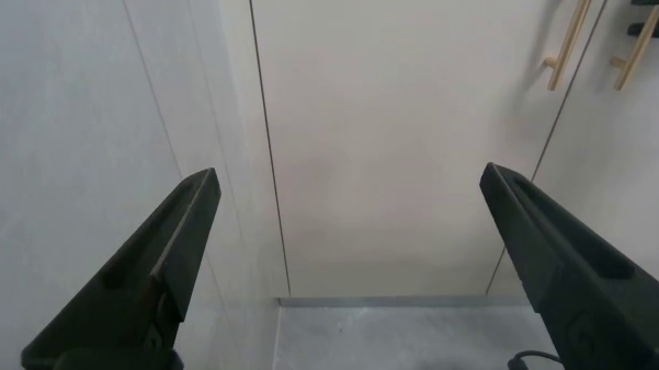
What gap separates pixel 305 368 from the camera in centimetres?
70.3

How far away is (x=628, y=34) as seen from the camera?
0.465m

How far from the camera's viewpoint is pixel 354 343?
73.8 cm

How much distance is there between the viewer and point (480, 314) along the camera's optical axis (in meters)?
0.789

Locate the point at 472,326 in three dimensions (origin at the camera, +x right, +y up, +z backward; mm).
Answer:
(309, -308, -768)

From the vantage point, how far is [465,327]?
765mm

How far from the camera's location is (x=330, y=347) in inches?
28.80

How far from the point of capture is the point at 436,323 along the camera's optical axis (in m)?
0.770

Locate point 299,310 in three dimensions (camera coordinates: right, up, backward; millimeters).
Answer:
(-65, -278, -784)

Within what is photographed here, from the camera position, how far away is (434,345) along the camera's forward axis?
2.424 ft

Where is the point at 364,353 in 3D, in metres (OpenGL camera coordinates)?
(0.072, -0.346, -0.726)

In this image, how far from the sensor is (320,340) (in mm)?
739
